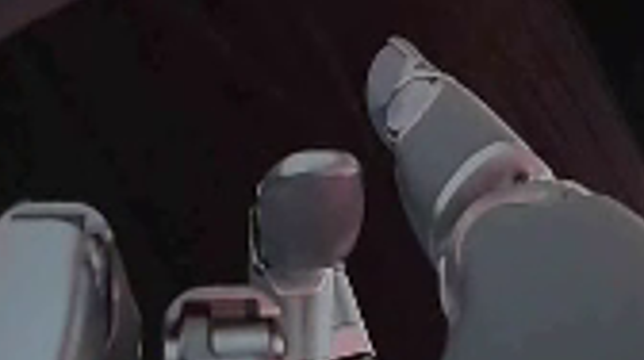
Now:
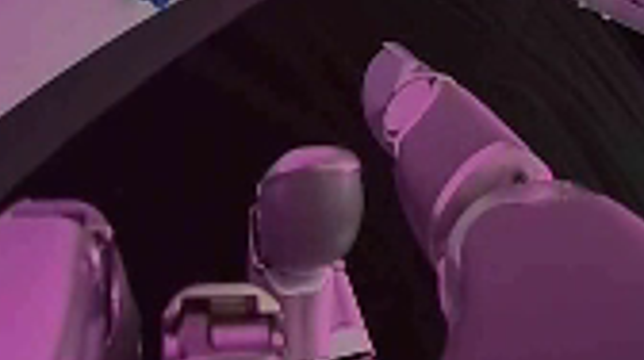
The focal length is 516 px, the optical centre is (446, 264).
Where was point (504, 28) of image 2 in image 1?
[471, 17]
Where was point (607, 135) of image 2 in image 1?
[561, 143]
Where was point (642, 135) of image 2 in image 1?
[599, 153]
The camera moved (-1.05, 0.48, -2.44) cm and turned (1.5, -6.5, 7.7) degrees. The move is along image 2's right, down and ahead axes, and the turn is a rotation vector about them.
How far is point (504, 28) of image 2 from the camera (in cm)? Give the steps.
Match in image 1: (471, 17)
Lens distortion: too large to triangulate
Depth by eye ~ 169.5 cm
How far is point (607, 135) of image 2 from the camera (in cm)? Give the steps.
Match in image 1: (561, 143)
Lens distortion: too large to triangulate
Depth by eye ~ 194.1 cm
